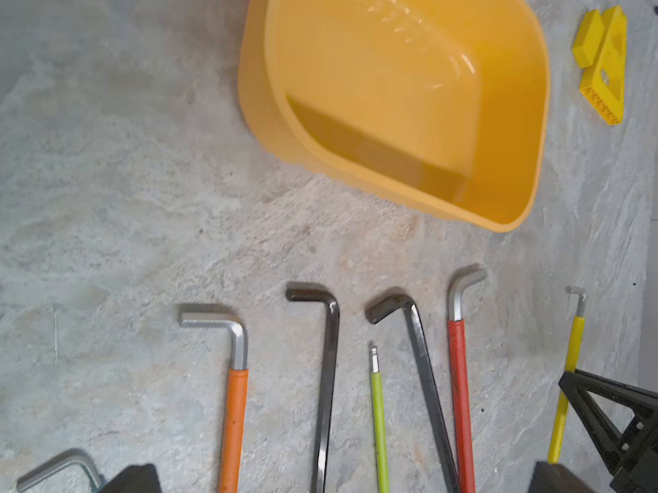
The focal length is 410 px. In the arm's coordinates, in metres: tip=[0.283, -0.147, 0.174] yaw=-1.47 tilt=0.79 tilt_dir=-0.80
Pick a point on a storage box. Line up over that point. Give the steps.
Storage box: at (413, 49)
Going straight down, the gripper lands at: (161, 343)
Offset right in the image ≈ 0.180 m
Offset up in the image ≈ 0.190 m
Image right, in the arm's axes = (cos(yaw), sin(yaw)) = (cos(-1.47), sin(-1.47)) = (0.101, -0.995)
Image up, in the arm's axes = (-sin(yaw), cos(yaw)) = (0.995, 0.101)
Move = offset right × image right + offset up × image up = 0.180 × (0.101, -0.995) + 0.190 × (0.995, 0.101) = (0.207, -0.160) m
Target = tip + move = (0.283, -0.147) + (0.207, -0.160) = (0.490, -0.307) m
Length of the move = √(0.207² + (-0.160)²) = 0.262 m
Lined up already (within 0.02 m)? 0.262 ≥ 0.02, so no
